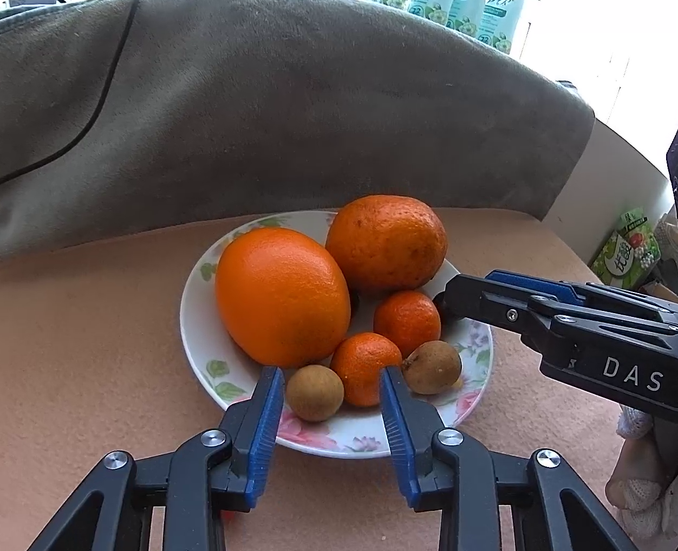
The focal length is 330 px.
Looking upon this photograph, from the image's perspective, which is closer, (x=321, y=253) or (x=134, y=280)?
(x=321, y=253)

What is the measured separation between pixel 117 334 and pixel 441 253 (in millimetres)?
197

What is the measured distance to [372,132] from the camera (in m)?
0.24

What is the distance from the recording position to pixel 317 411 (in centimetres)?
13.4

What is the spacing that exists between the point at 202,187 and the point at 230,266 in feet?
0.30

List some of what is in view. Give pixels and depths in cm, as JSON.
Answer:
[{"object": "plate", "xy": [200, 363], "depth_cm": 13.9}, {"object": "small brown fruit", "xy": [315, 393], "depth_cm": 13.3}]

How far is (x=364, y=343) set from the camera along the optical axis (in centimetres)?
15.6

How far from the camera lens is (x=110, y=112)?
15.2 centimetres

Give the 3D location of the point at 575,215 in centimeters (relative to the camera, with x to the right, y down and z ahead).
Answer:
(41.0, -10.8, 46.4)

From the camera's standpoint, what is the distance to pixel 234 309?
146mm

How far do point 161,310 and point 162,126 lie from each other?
0.11 m

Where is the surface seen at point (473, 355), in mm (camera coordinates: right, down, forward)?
(78, 45, 177)

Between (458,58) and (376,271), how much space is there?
0.19 m

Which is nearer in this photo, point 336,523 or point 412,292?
point 336,523

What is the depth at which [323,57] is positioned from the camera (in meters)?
0.18

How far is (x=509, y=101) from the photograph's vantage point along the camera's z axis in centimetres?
25.7

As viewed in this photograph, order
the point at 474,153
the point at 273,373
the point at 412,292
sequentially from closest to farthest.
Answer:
the point at 273,373 → the point at 412,292 → the point at 474,153

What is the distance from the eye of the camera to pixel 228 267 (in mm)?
151
